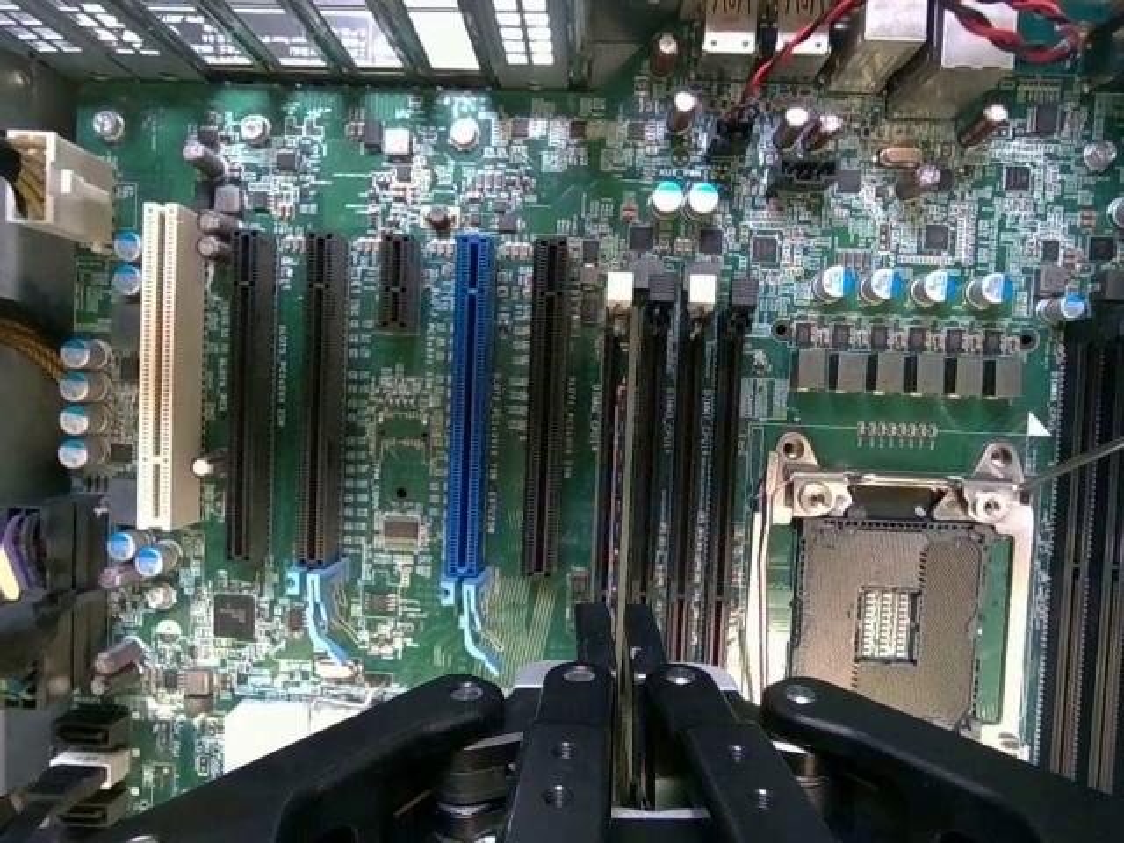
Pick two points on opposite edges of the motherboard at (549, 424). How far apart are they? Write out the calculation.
Real size ≈ 26.9 cm
Opposite edges: (70, 448), (1060, 400)
Size in the image = √((1060 - 70)² + (448 - 400)²) = 991 px
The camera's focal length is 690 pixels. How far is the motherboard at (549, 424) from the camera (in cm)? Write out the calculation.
Distance = focal length × real size / size in the image = 690 × 26.9 / 991 = 18.7 cm
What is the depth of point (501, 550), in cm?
19.3
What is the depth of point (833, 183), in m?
0.180
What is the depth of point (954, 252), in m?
0.185
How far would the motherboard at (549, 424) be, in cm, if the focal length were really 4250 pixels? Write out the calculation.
Distance = focal length × real size / size in the image = 4250 × 26.9 / 991 = 115.4 cm
